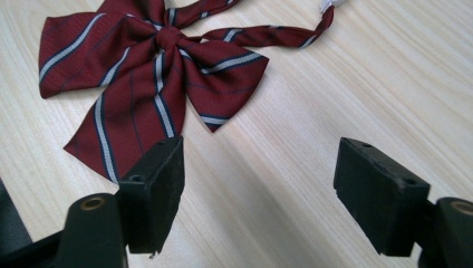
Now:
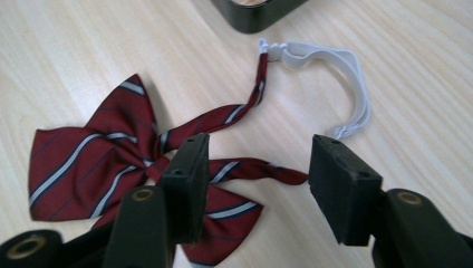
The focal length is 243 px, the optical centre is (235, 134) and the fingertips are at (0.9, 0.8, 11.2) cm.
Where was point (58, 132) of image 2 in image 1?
[69, 17]
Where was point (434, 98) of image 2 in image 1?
out of view
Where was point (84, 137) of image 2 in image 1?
[95, 16]
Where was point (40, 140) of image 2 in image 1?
[50, 25]
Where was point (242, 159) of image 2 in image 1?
[245, 28]
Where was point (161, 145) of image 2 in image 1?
[170, 17]
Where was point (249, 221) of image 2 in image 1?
[257, 70]
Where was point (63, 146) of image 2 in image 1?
[74, 26]
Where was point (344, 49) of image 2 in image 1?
out of view
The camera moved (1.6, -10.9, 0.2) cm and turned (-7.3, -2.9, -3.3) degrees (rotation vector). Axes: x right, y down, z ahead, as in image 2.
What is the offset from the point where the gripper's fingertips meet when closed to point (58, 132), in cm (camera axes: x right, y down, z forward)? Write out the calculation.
Match in image 1: (69, 17)
Lens distortion: small
Corrected for the turn = (69, 17) rotated by (7.3, 2.9, 3.3) degrees = (83, -29)
Shift in y = -29 - 132 = -161 px
Pixels from centre = -29 - 134 = -163 px
Depth = (focal length * move down - pixels from centre * move ahead) / shift = (243 * (-10.9) - (-163) * 0.2) / (-161) = (-2648.7 - (-32.6)) / (-161) = -2616.1 / (-161) = 16.2 cm
Right of the camera = (x - centre x) * depth / focal length = (58 - 235) * 16.2 / 243 = -11.8 cm
Down from the camera = (y - centre y) * depth / focal length = (132 - 134) * 16.2 / 243 = -0.1 cm
From the fingertips = (right, down, depth) - fingertips = (-11.8, -0.1, 16.2) - (0.9, 0.8, 11.2) = (-12.7, -0.9, 5.0) cm
Would closing now pinch that exact spot? no
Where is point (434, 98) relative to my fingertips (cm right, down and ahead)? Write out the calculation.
Match in image 1: out of view, so can't triangulate
Estimated depth ~ 16.0 cm
Right of the camera ~ 13.3 cm
Down from the camera ~ -2.4 cm
From the fingertips = (right, down, depth) - fingertips = (13.3, -2.4, 16.0) - (0.9, 0.8, 11.2) = (12.4, -3.2, 4.8) cm
Would closing now pinch that exact spot? no
